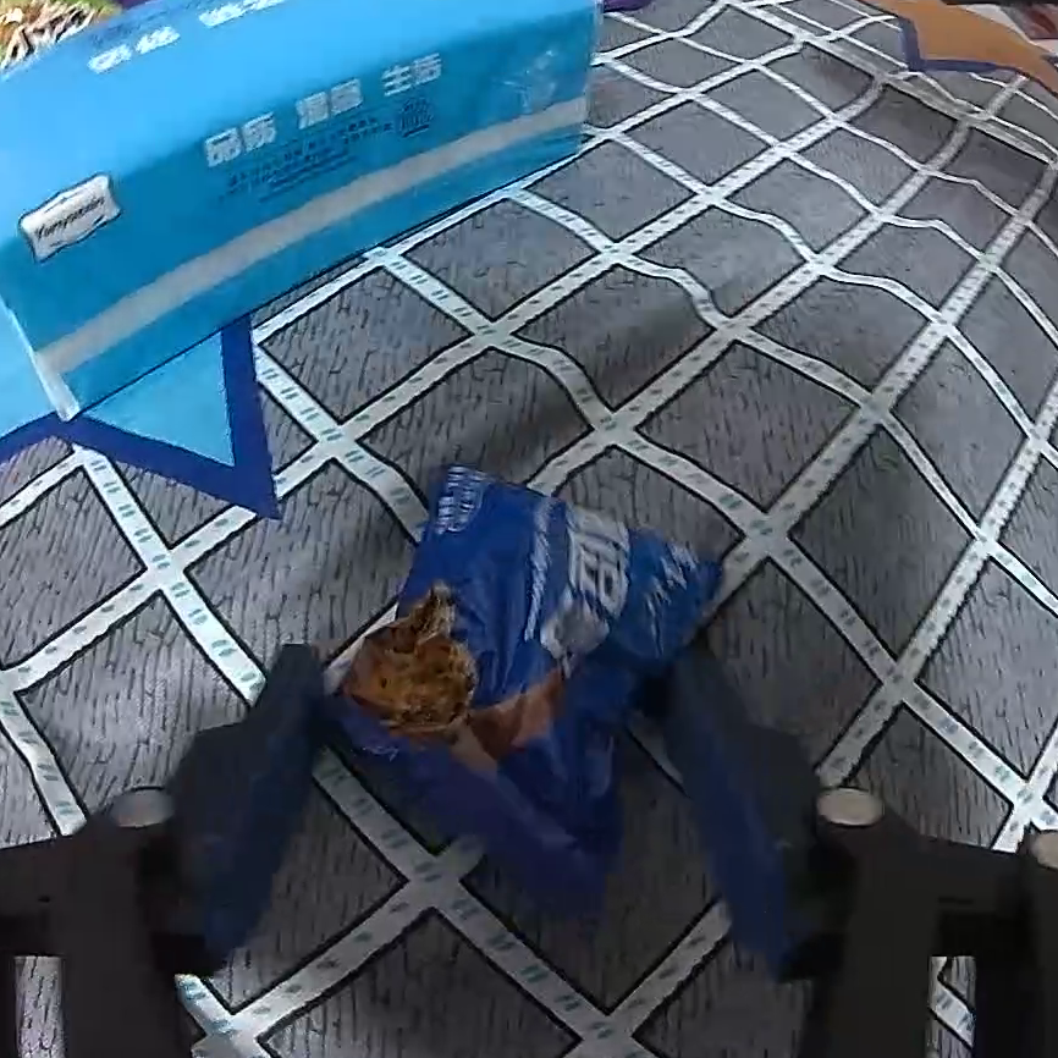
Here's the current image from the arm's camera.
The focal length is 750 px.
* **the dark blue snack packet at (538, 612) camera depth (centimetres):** 10.7
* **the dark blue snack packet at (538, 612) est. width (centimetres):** 4.0
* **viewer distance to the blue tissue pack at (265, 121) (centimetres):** 13.4
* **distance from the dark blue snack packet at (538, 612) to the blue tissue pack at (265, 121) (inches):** 4.2
